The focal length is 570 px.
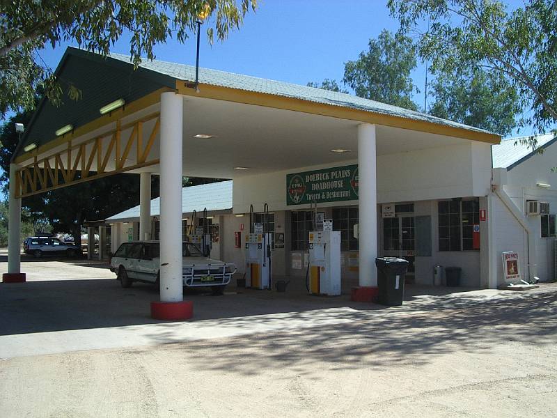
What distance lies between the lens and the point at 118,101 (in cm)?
1353

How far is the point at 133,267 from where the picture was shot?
704 inches

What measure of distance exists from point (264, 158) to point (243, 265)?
7928mm

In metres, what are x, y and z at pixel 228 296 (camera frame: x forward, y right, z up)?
(16.19, -1.44, -2.49)

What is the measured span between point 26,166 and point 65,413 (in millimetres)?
17281

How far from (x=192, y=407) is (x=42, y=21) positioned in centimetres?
808

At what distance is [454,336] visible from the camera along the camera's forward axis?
9.84 meters

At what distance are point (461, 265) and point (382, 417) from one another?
43.9 ft

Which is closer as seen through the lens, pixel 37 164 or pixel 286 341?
pixel 286 341

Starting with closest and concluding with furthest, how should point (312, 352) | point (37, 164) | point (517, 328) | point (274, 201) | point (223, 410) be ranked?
point (223, 410) < point (312, 352) < point (517, 328) < point (37, 164) < point (274, 201)

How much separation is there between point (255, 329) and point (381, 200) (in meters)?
10.3

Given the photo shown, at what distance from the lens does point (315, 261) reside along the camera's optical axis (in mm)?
16094

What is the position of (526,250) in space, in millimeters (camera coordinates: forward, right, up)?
(18094, 7896, -1322)

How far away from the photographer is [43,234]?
65.8 metres

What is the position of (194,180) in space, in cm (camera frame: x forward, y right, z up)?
(5412, -801, 269)

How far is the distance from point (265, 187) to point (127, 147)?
12.1 m

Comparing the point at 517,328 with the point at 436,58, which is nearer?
the point at 517,328

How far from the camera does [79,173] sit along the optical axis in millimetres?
36281

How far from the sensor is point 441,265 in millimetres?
18469

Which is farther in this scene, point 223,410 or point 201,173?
point 201,173

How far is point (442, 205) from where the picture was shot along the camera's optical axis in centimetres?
1869

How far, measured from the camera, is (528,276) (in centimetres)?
1809

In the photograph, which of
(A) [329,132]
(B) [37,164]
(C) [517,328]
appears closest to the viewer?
(C) [517,328]
